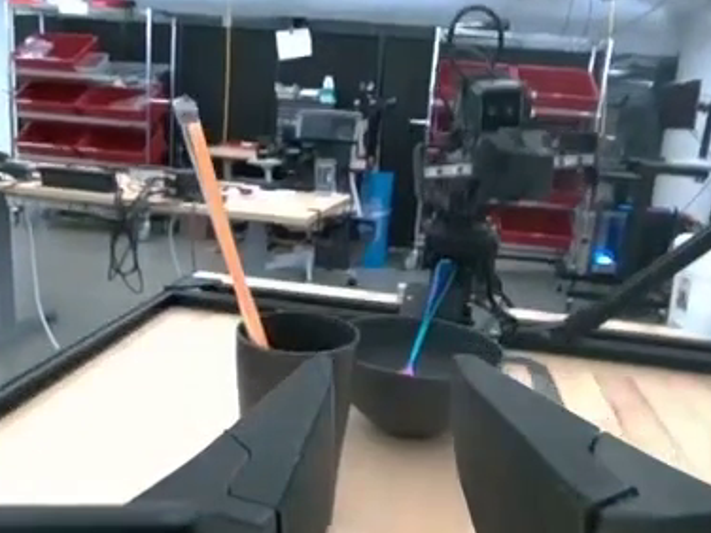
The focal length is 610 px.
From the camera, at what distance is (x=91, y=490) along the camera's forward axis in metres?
0.420

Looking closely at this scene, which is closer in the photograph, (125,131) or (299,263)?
(299,263)

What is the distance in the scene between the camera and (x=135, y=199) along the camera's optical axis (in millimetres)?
2256

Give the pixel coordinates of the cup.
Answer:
(295,344)

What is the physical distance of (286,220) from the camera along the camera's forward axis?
221.7 centimetres

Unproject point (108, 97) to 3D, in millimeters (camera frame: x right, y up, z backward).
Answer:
(-1940, 1326, -4777)

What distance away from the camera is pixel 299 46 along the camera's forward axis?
4.684 metres

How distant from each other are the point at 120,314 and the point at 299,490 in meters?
0.725

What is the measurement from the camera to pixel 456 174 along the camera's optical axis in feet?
1.943

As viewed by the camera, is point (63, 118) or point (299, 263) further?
point (63, 118)

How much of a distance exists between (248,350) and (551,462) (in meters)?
0.308

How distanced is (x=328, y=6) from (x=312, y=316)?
201.64 inches

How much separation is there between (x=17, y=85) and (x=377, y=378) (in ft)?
16.955

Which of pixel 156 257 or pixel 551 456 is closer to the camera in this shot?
pixel 551 456

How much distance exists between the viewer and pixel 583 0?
477.8 centimetres

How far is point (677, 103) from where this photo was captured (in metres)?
4.190

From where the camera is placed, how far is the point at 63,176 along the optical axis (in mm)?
2462

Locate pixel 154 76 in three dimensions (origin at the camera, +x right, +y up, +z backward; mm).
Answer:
(-1610, 1514, -4875)
